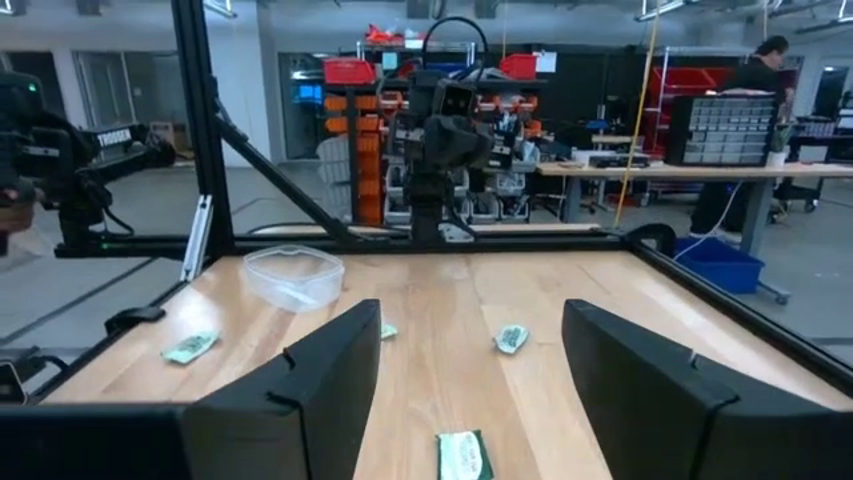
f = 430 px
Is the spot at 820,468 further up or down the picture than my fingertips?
Down.
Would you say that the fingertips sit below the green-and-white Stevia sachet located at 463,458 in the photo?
No.
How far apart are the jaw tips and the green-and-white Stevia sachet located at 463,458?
25.4 cm.
